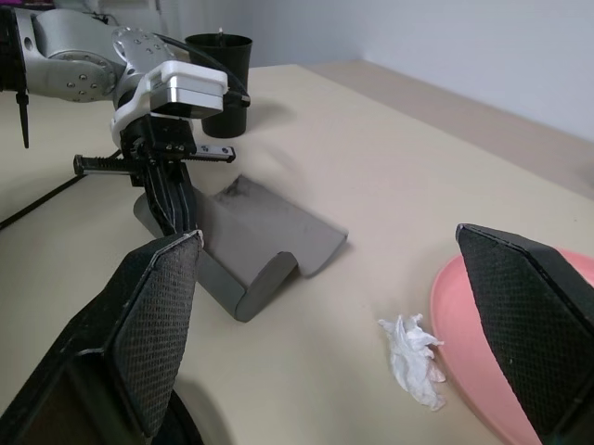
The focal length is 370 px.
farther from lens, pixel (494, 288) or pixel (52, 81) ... Pixel (52, 81).
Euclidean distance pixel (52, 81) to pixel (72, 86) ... 1.3 cm.
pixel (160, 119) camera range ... 27.0 cm.
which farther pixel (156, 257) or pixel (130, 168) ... Pixel (130, 168).
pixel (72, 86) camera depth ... 27.3 cm.
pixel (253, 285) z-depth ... 25.1 cm.
